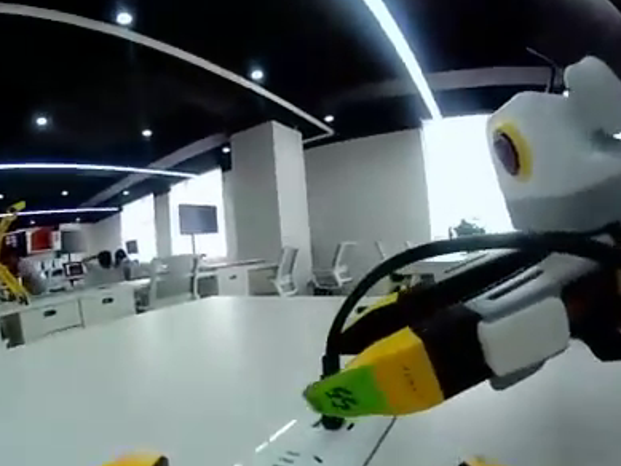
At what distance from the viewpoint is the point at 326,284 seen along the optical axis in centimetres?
432.1

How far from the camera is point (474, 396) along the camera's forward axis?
0.199m

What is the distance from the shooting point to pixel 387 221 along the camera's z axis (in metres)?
4.796

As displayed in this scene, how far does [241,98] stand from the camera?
3.871m

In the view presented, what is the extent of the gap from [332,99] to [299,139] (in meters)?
0.824

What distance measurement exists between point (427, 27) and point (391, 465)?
3.378 m

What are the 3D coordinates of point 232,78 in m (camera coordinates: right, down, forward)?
(-0.774, -1.612, 3.143)

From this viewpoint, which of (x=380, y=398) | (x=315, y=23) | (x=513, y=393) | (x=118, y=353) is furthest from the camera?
(x=315, y=23)

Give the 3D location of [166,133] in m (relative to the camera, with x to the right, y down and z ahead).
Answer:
(-2.027, -1.519, 4.420)

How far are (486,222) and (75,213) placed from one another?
7.173 m

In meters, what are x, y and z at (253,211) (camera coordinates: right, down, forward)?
(-0.746, -0.293, 4.381)

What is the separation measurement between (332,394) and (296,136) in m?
4.761

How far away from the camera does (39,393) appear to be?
22.9cm

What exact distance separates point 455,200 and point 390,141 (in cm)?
131.4

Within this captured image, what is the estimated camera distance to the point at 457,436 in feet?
0.505

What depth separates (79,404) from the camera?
0.701 ft

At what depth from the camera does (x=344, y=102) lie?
425.1 cm

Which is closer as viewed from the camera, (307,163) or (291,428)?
(291,428)

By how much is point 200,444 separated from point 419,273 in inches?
77.55

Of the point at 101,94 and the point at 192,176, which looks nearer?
the point at 101,94

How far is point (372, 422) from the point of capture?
0.179 meters

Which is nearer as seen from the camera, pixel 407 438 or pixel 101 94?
pixel 407 438

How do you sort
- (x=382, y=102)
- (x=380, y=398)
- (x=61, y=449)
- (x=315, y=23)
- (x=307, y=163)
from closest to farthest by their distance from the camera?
1. (x=380, y=398)
2. (x=61, y=449)
3. (x=315, y=23)
4. (x=382, y=102)
5. (x=307, y=163)
